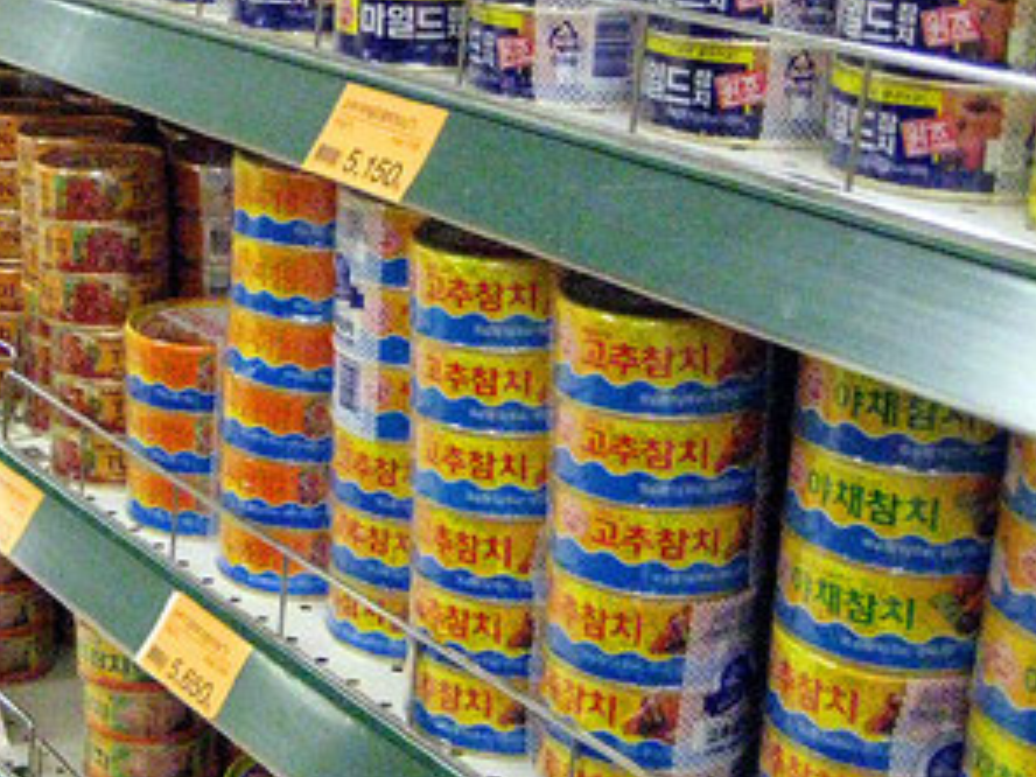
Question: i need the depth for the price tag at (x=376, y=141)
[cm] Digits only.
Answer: 110.1

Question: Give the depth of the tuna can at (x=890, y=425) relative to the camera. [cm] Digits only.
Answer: 96.5

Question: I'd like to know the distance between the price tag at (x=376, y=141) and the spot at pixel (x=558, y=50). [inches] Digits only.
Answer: 3.6

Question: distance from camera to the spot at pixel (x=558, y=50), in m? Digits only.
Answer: 1.047

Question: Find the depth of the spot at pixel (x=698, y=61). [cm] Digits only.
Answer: 99.6

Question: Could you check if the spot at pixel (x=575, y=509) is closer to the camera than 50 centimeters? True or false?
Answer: False.

